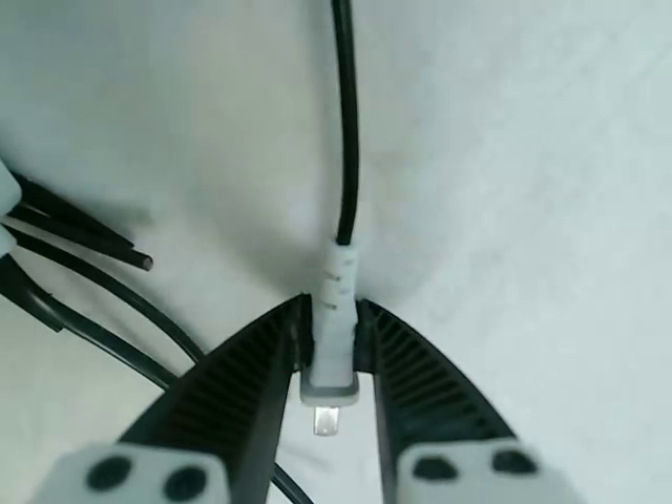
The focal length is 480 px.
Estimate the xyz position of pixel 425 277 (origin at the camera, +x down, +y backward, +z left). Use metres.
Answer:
(0.008, -0.122, -0.024)

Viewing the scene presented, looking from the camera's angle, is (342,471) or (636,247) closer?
(636,247)

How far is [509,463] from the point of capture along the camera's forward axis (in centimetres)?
7.5

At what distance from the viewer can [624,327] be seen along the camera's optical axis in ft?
0.404

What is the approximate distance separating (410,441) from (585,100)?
0.074 meters

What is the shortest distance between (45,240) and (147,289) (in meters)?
0.030

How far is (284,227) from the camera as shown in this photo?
0.389 ft

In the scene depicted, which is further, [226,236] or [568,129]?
[226,236]

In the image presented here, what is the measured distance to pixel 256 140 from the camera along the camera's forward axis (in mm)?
107

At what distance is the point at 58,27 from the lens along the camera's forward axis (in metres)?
0.100

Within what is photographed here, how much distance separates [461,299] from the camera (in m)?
0.124

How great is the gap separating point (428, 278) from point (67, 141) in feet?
0.307

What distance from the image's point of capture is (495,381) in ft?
0.452

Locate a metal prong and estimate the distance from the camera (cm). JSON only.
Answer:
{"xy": [327, 421], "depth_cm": 13.1}

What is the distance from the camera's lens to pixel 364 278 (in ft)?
0.407

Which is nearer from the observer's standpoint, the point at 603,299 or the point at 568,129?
the point at 568,129

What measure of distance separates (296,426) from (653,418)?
108 mm

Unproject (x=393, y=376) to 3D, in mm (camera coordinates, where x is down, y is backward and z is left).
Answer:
(27, -99, -13)

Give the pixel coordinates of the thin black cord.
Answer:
(345, 126)
